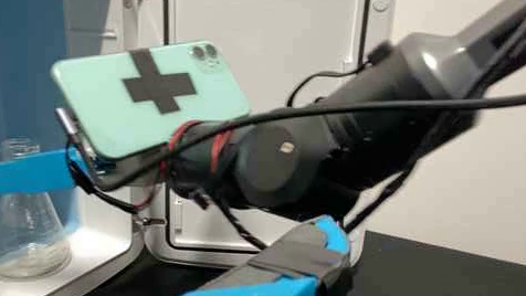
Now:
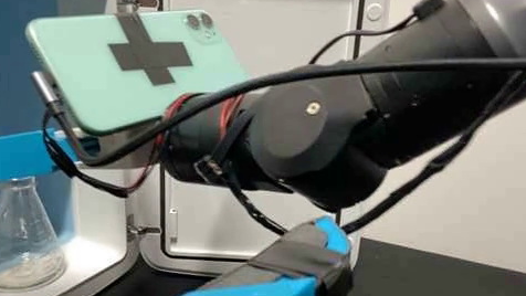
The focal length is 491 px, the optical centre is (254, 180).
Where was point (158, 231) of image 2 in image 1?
[163, 222]
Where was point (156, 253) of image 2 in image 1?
[161, 244]
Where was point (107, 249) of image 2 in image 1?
[112, 239]
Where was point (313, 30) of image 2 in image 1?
[319, 21]
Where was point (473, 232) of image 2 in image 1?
[477, 225]
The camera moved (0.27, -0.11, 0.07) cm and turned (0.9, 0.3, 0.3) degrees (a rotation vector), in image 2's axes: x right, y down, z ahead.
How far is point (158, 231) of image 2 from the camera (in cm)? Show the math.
In image 1: (163, 222)
Lens distortion: small
Corrected for the turn = (163, 222) rotated by (-0.9, -0.3, -0.3) degrees = (160, 230)
Shift in x = 160 - 158 = 2 px, too small to triangulate
Depth ~ 58.9 cm
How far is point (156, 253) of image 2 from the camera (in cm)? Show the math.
In image 1: (161, 244)
Lens distortion: small
Corrected for the turn = (161, 244) rotated by (-0.9, -0.3, -0.3) degrees = (158, 252)
Shift in x = 158 - 156 = 2 px, too small to triangulate
Depth ~ 59.7 cm
